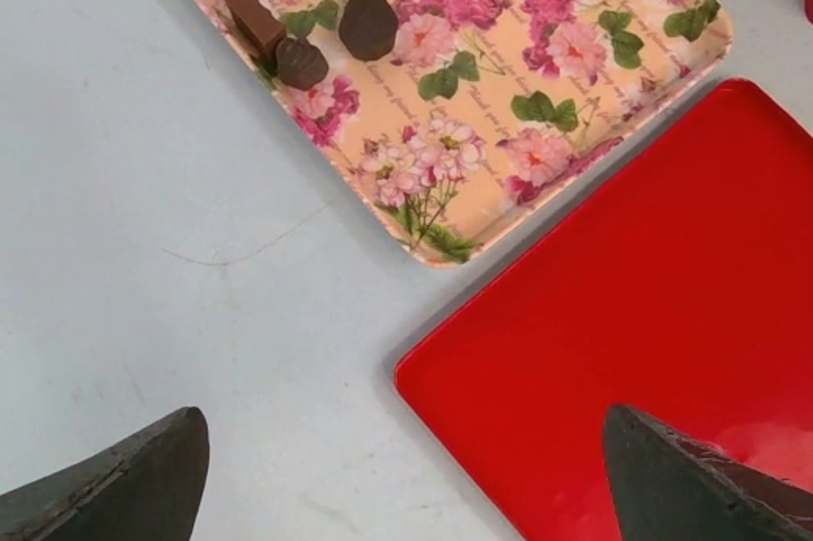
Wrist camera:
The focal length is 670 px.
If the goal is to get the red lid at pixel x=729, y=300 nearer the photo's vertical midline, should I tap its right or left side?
Right.

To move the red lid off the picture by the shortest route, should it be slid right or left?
Right.

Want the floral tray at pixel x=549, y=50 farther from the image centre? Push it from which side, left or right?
Left.

